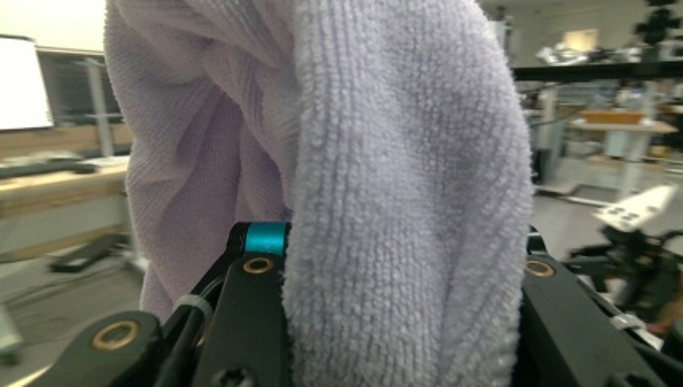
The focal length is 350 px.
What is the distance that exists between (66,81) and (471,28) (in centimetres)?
202.0

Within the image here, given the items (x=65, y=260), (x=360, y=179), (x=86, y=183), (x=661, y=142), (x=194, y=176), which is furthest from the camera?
(x=661, y=142)

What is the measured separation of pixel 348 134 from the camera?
0.196 feet

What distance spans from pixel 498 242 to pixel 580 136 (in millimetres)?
4272

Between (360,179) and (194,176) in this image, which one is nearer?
(360,179)

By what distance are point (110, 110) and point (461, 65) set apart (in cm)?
192.7

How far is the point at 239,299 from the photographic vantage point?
64mm

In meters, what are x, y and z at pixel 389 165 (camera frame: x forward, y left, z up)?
(0.062, -0.008, 0.005)

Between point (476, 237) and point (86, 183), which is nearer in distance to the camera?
point (476, 237)

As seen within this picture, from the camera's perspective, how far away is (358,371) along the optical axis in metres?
0.06

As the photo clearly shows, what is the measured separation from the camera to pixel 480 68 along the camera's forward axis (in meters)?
0.06

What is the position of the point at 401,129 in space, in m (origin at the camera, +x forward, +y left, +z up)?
(0.064, -0.011, 0.012)

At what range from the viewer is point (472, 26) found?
0.06 m

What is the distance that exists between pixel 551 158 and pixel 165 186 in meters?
3.69

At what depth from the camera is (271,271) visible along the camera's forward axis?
7.2 centimetres

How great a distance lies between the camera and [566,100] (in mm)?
3236

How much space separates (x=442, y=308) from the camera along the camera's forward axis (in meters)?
0.06
